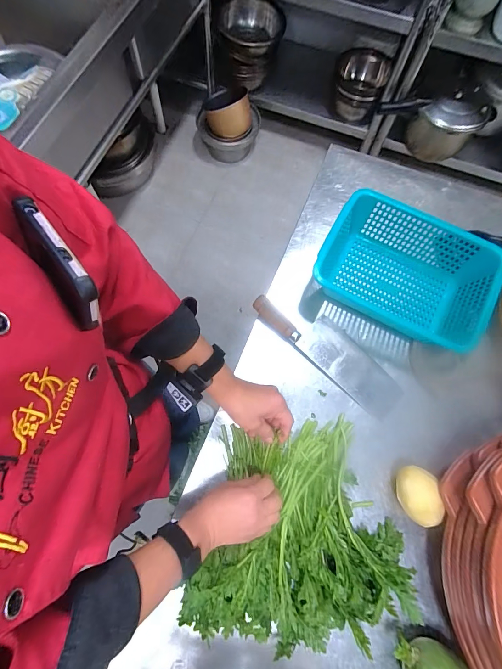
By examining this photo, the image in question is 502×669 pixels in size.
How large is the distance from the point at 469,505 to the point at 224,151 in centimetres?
181.7

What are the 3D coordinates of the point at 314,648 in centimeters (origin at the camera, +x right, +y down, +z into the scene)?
(8.9, 43.8, 43.6)

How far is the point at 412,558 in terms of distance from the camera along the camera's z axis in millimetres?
506

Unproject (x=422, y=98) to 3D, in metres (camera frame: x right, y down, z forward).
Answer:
(0.753, -1.034, 1.481)

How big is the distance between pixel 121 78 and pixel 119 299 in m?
1.035

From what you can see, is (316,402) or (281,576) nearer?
(281,576)

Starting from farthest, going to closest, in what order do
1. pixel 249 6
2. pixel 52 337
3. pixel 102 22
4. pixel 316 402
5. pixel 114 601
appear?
pixel 249 6
pixel 102 22
pixel 316 402
pixel 114 601
pixel 52 337

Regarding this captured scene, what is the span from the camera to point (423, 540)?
1.688 feet

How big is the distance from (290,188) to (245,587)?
1.770m

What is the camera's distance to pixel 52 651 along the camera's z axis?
0.244m

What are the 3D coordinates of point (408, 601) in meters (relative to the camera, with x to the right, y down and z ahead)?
(0.211, 0.361, 0.428)

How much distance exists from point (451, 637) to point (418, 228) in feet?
2.178

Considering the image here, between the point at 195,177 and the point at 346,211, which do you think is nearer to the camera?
the point at 346,211

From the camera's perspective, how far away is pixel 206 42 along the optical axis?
4.981 feet

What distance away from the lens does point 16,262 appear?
188 mm

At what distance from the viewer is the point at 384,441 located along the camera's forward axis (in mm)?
573

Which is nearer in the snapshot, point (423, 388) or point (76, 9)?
point (423, 388)

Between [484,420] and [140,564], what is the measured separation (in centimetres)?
57.2

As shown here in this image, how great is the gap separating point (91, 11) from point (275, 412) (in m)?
1.269

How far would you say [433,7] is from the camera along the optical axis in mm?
1185

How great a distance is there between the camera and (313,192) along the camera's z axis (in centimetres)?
73.4

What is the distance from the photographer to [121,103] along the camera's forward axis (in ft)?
3.461

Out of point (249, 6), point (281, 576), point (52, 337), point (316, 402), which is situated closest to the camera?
point (52, 337)
